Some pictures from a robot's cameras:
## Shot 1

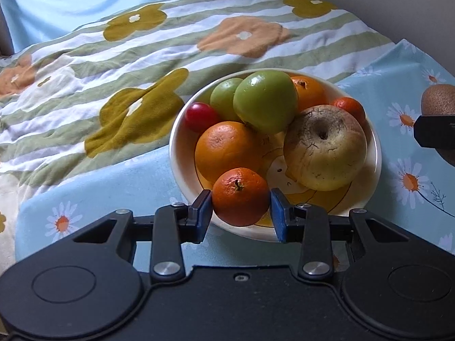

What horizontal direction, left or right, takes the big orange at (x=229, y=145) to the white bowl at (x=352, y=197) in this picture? right
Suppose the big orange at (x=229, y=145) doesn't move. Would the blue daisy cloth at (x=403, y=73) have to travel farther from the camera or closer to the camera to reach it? closer
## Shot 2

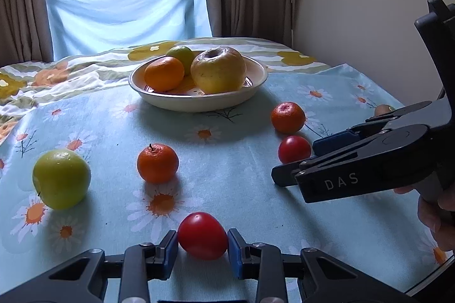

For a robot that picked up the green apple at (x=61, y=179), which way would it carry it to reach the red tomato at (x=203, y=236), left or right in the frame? right
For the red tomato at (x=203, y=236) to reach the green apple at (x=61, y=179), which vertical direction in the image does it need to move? up
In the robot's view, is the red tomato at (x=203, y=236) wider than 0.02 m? yes
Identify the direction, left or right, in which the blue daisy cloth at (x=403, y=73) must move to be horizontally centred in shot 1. left
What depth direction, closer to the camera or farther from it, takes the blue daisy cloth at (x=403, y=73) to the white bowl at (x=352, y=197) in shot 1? closer
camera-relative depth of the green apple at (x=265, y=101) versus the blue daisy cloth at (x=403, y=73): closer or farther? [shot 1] closer
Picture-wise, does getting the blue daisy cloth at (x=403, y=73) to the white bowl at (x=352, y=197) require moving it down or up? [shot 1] down
